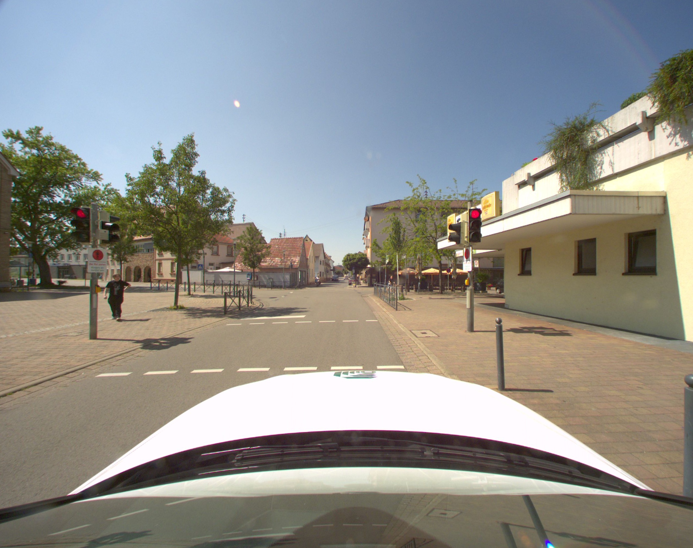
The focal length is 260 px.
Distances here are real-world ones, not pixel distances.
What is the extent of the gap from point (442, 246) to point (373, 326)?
6.65 metres

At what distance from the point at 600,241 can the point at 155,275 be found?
53301 millimetres

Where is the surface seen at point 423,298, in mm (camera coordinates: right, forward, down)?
(4254, 15210, 1523)

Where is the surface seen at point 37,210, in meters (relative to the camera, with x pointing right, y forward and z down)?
(-31.65, 26.13, -6.20)

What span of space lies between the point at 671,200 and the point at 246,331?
33.6ft

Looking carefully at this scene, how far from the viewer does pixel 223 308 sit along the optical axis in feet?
41.1

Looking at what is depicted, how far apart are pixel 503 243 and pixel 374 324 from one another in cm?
729

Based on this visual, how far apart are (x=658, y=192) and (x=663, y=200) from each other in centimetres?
20

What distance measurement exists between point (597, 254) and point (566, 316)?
203 centimetres

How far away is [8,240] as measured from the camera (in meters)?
21.4

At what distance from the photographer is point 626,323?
617 centimetres

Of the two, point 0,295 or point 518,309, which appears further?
point 0,295

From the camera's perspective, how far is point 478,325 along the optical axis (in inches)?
277

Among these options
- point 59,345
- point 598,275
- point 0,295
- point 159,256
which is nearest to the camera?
point 59,345

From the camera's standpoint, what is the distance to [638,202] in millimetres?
5610

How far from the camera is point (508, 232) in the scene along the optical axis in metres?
8.24

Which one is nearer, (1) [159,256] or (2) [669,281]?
(2) [669,281]

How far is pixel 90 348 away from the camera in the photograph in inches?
220

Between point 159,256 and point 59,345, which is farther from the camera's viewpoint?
point 159,256

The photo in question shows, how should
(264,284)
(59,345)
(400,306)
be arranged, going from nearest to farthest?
(59,345) < (400,306) < (264,284)

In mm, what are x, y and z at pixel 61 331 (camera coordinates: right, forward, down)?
(-8097, 7243, 1619)

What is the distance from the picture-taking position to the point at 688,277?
5.19 meters

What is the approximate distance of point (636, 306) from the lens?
609 centimetres
